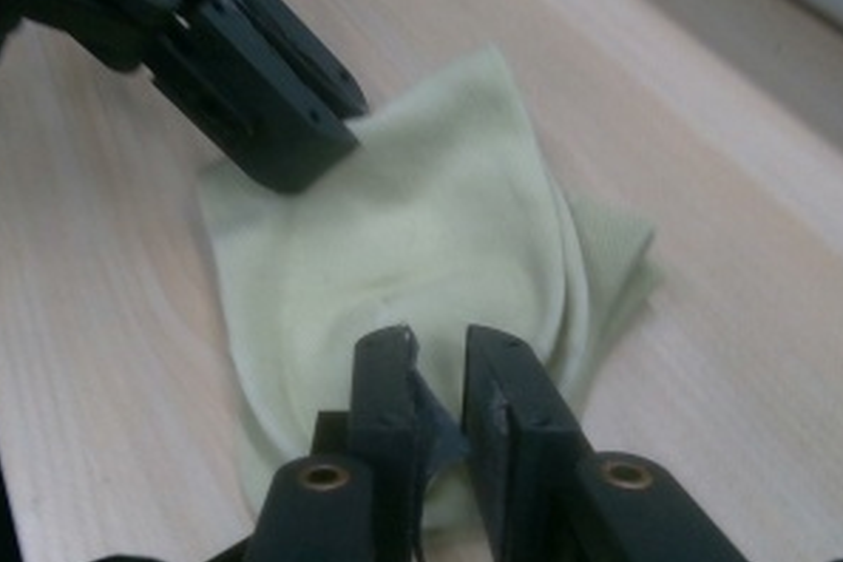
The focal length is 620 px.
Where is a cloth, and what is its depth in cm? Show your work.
Position in the image: (435, 242)
Endpoints: (229, 327), (594, 204)
Span in pixels = √((594 − 229)² + (327 − 204)²) = 385 px
Real span ≈ 8.3 cm
Depth = focal length × real span / span in pixels = 620 × 8.3 / 385 = 13.4 cm
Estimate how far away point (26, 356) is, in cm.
15.3
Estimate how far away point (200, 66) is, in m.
0.119
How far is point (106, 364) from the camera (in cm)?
14.9
